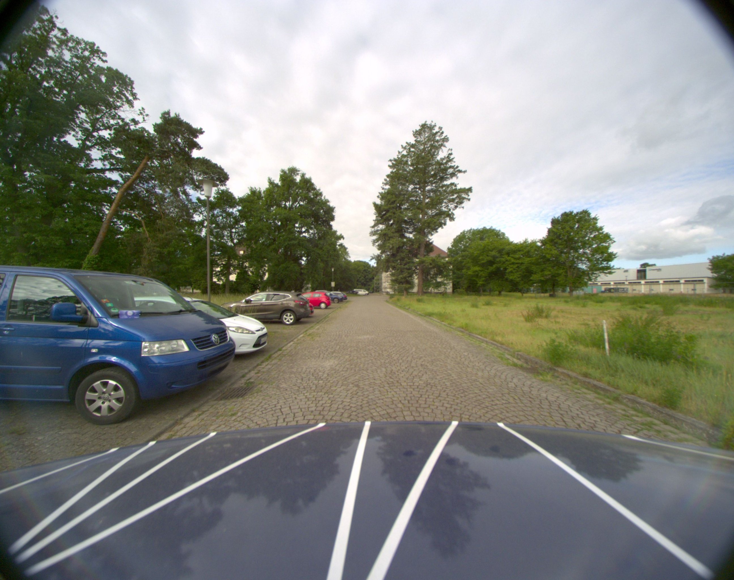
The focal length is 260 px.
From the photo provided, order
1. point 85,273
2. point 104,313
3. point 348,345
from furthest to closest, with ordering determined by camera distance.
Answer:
point 85,273
point 348,345
point 104,313

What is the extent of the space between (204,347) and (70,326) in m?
1.40

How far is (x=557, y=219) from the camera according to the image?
1322 inches

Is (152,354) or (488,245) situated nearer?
(152,354)

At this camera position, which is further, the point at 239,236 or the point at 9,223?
the point at 239,236

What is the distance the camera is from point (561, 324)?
11741mm

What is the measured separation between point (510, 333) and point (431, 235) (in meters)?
37.2

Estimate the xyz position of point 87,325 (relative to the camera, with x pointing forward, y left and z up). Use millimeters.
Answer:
(3110, 3392, -395)

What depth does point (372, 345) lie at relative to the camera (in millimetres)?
7826

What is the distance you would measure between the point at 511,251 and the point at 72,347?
51.5m

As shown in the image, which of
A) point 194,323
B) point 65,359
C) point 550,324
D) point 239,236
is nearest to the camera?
point 65,359

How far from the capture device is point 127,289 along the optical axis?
4.08m

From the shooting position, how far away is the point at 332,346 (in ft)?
26.4

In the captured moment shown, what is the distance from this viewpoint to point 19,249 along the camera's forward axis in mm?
25026

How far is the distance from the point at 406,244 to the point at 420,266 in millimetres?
4484

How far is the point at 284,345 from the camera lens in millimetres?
8294

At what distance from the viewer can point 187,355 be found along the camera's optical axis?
11.5 feet

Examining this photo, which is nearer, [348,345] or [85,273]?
[348,345]

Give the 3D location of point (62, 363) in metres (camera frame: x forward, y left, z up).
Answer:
(3.00, 3.56, -0.82)

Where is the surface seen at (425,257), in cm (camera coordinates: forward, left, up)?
(3986, -877, 542)

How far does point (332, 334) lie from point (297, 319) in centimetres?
270

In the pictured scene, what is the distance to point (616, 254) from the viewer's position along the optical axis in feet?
104

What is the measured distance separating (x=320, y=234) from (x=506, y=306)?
42.4 m
